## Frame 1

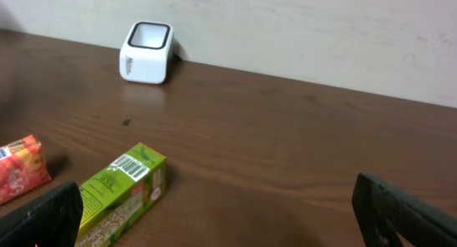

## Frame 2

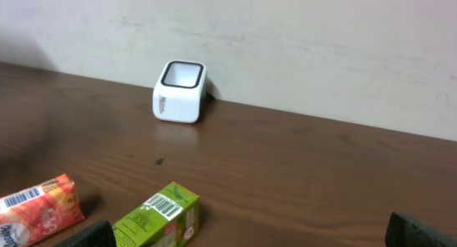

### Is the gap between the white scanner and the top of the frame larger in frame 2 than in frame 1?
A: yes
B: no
A

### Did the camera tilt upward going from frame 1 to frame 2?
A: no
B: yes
B

